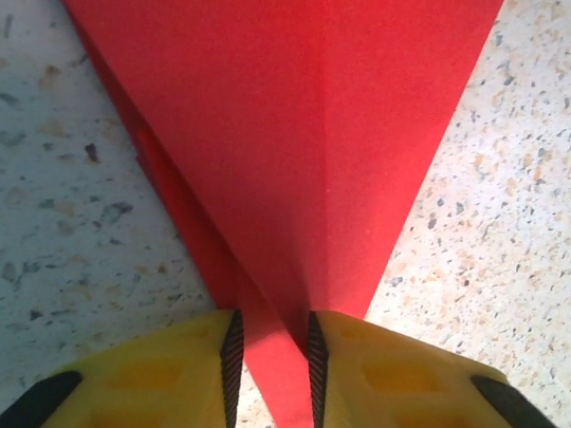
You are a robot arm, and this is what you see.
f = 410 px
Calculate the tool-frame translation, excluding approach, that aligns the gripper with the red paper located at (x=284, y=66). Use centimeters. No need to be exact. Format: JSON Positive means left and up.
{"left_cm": 0, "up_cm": 6}
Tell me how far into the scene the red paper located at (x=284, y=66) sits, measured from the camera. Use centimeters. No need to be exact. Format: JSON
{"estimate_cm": 8}
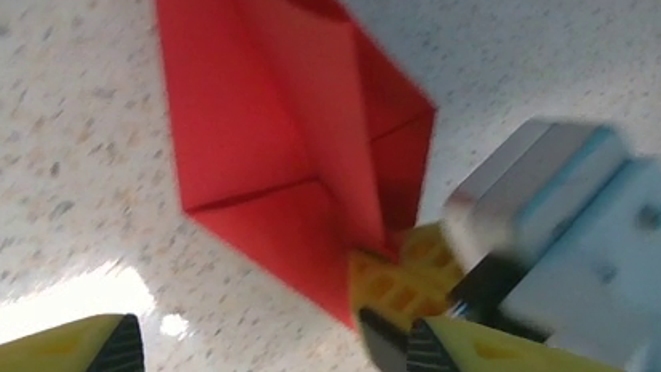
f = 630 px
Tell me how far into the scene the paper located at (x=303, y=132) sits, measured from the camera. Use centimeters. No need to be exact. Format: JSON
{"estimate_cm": 22}
